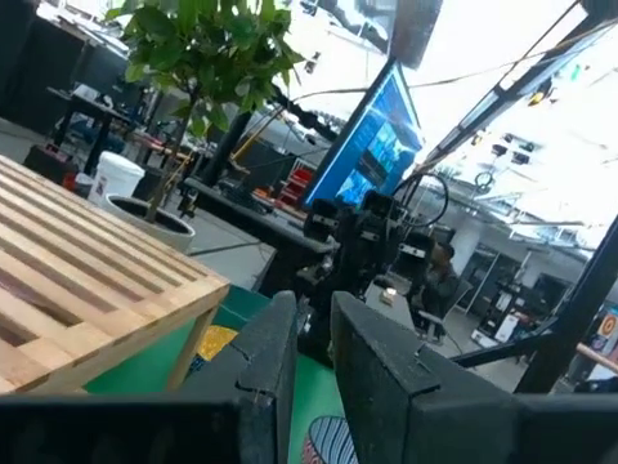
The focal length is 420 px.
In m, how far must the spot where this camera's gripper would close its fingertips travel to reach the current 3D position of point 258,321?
0.027

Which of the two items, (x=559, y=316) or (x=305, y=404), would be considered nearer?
(x=305, y=404)

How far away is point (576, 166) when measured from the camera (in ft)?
15.846

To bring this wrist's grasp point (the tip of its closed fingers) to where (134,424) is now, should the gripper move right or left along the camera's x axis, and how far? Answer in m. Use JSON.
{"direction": "left", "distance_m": 0.016}

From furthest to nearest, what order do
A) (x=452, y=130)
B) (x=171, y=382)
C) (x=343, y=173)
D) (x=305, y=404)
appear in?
1. (x=452, y=130)
2. (x=343, y=173)
3. (x=305, y=404)
4. (x=171, y=382)

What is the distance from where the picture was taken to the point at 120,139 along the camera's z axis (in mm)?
4365

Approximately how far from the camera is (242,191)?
1.377 meters

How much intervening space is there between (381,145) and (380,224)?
0.707 metres

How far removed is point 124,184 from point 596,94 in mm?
4475

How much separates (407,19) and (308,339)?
11.979ft

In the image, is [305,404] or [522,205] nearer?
[305,404]

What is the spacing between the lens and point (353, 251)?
63.7cm

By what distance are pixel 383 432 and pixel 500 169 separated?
17.997 ft

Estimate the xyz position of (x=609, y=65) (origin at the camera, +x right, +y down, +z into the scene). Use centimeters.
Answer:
(258.5, -144.0, 380.0)

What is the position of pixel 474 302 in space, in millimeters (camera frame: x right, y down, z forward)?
(1983, 849, 5184)

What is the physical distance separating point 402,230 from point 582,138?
198.48 inches

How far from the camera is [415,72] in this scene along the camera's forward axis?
429.1cm

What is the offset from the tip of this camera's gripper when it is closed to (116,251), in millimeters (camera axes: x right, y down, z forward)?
(-139, -6, 178)

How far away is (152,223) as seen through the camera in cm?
57.1

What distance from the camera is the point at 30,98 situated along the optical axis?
4587mm

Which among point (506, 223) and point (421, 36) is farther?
point (506, 223)

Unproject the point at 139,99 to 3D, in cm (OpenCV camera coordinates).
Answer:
(-178.4, -138.8, 425.8)

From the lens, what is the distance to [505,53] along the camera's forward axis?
374.5 cm

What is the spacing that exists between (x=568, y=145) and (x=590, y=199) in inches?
25.98

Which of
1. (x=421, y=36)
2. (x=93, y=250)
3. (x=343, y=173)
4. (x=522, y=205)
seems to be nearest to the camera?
(x=93, y=250)

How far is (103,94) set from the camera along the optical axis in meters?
4.222

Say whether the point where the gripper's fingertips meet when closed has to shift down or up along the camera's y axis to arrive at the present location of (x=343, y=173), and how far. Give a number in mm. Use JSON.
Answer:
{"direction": "up", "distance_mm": 179}
